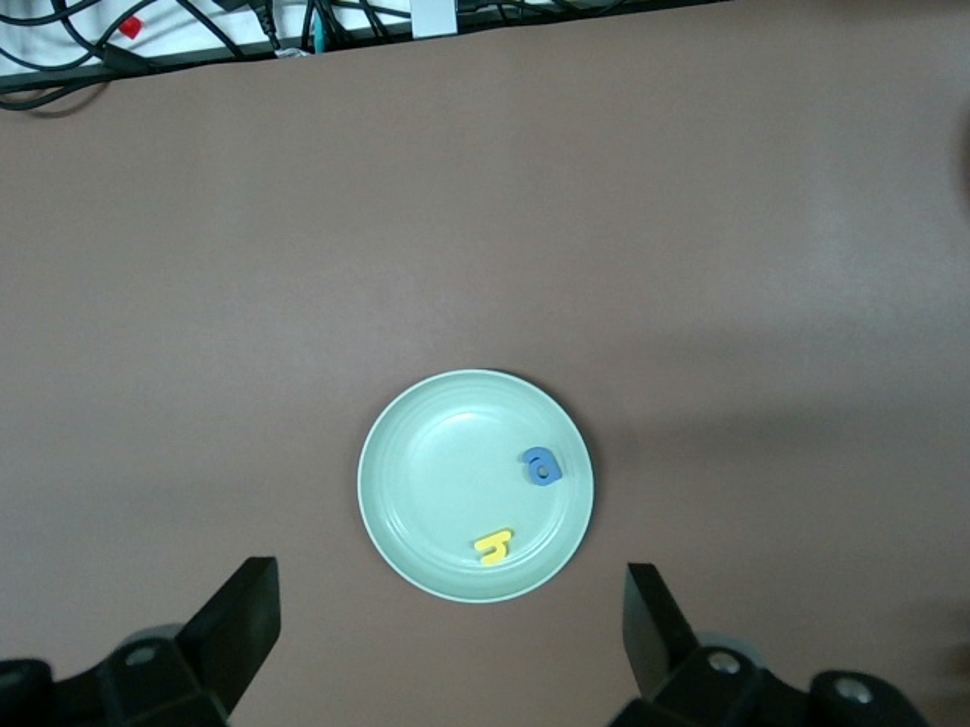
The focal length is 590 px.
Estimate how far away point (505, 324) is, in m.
0.511
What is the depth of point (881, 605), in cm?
49.7
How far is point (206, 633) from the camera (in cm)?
11.4
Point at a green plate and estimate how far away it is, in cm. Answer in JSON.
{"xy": [446, 480], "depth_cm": 51.8}
